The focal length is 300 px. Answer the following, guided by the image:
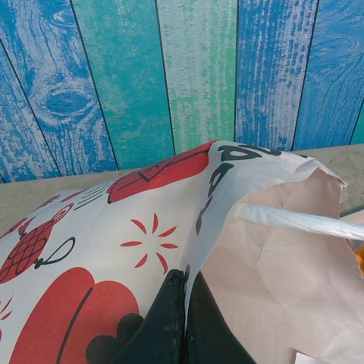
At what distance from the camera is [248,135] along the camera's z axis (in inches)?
18.01

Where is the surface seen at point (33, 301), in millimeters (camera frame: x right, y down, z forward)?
(-66, 53, 130)

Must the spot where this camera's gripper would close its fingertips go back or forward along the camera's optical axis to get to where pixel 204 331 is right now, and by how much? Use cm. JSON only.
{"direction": "back", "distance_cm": 3.7}

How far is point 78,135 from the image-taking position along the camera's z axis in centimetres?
44.1

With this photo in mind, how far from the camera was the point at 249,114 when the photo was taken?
0.435 m

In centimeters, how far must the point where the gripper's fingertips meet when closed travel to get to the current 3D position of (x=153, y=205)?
5.8

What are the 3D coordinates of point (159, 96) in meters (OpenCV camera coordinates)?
(-0.031, -0.118, 0.410)

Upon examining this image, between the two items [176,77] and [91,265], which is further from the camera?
[176,77]

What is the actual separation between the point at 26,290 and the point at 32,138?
35.6 centimetres

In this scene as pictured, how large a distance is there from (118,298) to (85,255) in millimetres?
30

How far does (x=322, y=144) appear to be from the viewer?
47.5cm

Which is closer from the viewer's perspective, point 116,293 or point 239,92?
point 116,293

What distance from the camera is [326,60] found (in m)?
0.390

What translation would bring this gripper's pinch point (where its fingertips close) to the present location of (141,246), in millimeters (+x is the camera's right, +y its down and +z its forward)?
(-19, -4, 39)

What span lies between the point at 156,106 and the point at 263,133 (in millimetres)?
169

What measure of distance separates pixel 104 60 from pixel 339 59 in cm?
30.8

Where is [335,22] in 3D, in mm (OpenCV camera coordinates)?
(189, -196, 360)

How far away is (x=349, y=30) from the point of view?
1.202 feet

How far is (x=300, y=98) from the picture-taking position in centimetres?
42.3

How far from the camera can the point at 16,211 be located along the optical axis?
1.375 feet

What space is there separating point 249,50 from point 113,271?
1.130 feet

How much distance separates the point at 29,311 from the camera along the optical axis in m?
0.127

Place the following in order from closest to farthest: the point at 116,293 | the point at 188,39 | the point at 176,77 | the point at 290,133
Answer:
the point at 116,293
the point at 188,39
the point at 176,77
the point at 290,133

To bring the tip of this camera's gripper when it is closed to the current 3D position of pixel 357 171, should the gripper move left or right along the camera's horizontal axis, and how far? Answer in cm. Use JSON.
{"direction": "right", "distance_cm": 24.7}

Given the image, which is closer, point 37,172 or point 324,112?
point 324,112

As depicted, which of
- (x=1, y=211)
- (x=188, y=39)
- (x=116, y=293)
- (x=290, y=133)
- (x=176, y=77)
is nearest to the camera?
(x=116, y=293)

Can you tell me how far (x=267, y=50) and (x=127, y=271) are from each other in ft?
1.156
